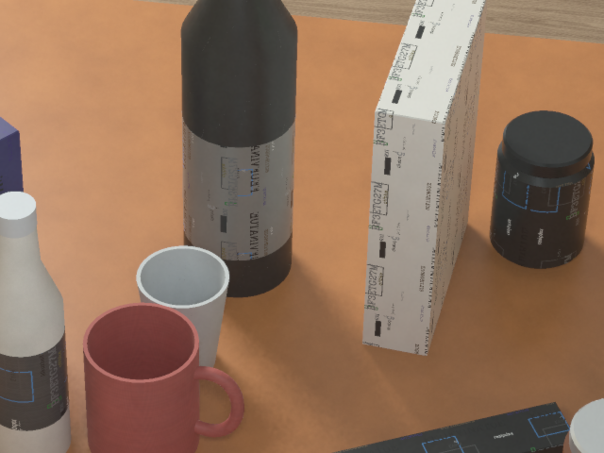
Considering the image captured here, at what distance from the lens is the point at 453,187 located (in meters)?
1.865

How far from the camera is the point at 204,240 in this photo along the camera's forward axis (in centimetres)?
191.1

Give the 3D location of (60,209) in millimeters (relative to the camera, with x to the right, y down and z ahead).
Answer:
(-201, -15, 2018)

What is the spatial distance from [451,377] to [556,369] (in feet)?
0.272

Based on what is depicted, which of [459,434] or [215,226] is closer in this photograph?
[459,434]

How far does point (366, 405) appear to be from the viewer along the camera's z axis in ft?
6.076

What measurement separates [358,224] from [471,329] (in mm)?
153

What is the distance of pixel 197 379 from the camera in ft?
5.810

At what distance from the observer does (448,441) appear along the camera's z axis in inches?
69.75

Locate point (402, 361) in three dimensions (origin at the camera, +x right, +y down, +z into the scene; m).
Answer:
(0.078, 0.106, 1.889)

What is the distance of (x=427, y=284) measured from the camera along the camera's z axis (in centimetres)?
184.5

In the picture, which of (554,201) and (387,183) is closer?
(387,183)

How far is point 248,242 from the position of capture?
6.242 ft

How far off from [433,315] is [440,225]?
3.79 inches

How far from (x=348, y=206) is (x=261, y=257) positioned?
0.138 m

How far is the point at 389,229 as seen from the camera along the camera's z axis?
1.819 m
